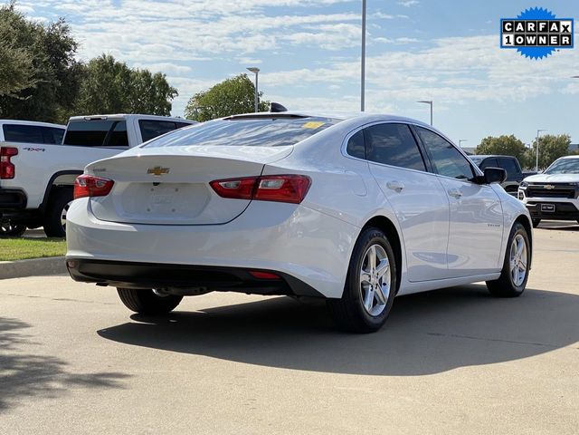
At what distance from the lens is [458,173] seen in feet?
26.4

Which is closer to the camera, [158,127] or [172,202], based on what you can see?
[172,202]

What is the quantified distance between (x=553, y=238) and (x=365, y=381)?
45.6 ft

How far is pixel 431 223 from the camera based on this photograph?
719 cm

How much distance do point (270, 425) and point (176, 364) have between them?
138 centimetres

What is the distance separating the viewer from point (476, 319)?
731cm

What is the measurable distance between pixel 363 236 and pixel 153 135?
8.64 meters

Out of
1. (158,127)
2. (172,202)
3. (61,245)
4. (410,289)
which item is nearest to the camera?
(172,202)

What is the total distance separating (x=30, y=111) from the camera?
142 feet

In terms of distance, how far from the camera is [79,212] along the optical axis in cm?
633

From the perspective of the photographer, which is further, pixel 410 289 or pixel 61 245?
pixel 61 245

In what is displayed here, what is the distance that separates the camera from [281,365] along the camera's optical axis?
212 inches

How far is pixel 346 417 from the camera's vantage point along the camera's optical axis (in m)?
4.25

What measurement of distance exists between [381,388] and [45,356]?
7.01 ft

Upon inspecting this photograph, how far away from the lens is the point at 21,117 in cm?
4303

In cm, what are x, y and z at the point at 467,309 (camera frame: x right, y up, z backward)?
(158, -82, -792)

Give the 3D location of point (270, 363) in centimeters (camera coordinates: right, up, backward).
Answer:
(-12, -89, -543)

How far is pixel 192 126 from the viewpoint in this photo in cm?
719

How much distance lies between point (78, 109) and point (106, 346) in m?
49.5

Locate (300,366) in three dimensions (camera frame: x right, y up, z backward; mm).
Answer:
(68, -897, -5355)

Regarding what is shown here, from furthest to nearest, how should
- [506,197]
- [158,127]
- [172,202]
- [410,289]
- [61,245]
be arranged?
[158,127]
[61,245]
[506,197]
[410,289]
[172,202]

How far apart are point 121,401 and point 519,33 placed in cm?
2520

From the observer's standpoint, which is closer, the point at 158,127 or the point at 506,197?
the point at 506,197
